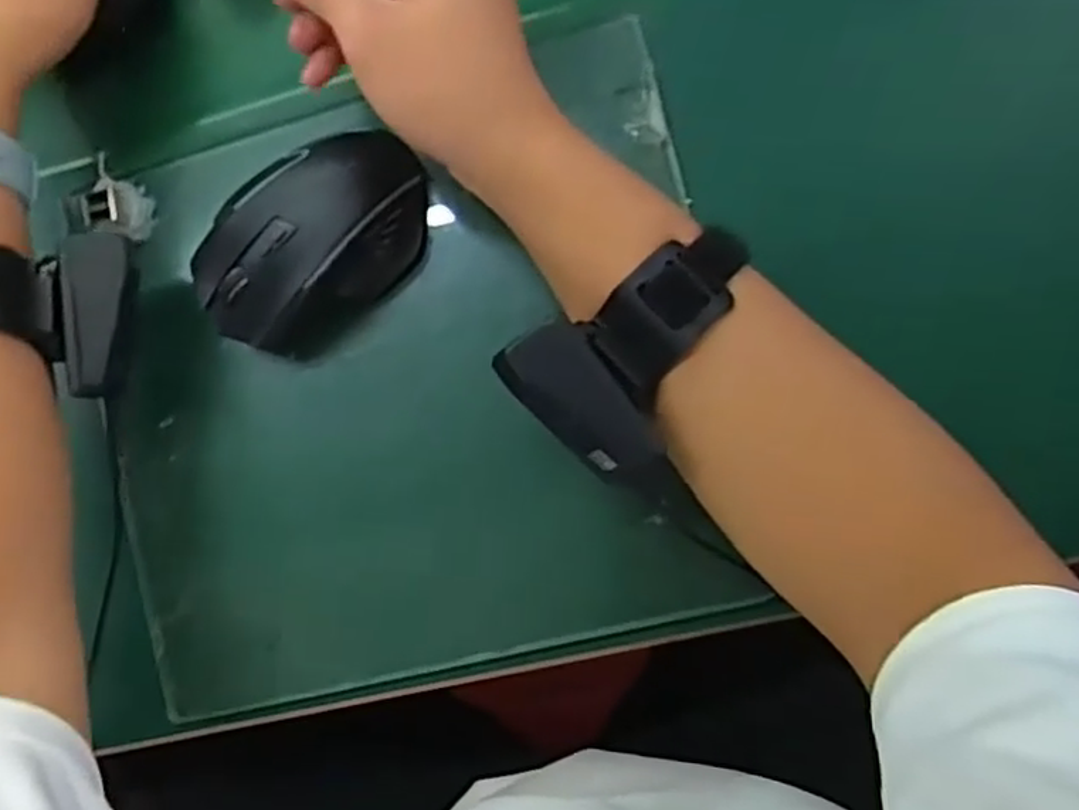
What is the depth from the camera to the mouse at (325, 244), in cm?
41.7
